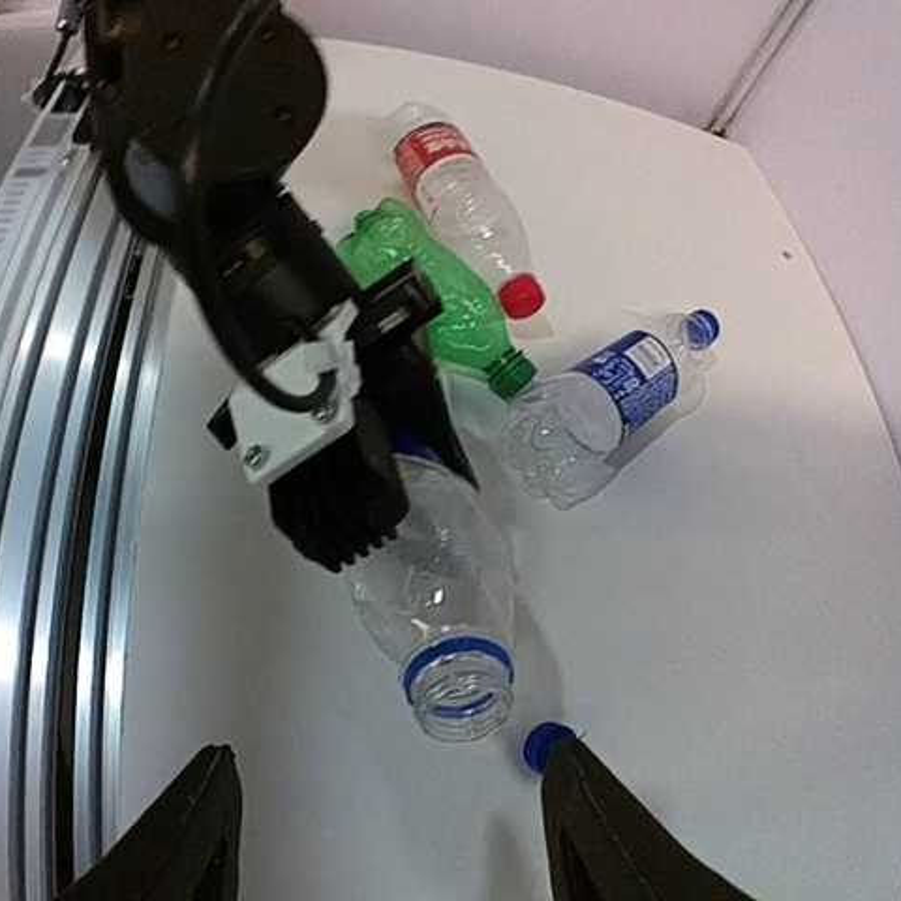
The lateral move that lines the hand up with the red cap is 3.8 in to the right.
From the hand's current position, the blue-labelled bottle @ 565,423 is to the right.
Relative to the end effector, the green bottle @ 470,338 falls on the right.
The forward distance from the fingertips along the tool axis to the green bottle @ 470,338 is 13.6 in.
